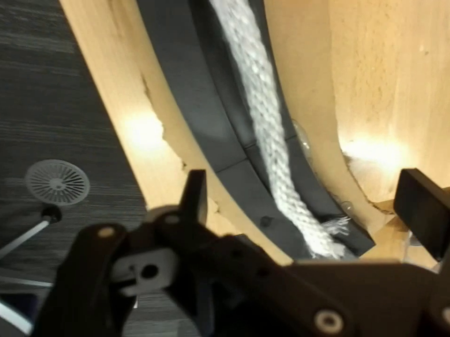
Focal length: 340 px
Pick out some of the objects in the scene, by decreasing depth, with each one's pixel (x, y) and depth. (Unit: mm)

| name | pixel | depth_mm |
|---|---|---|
| round floor vent | [58, 182] | 1372 |
| black curved track | [199, 69] | 192 |
| white braided rope | [237, 20] | 178 |

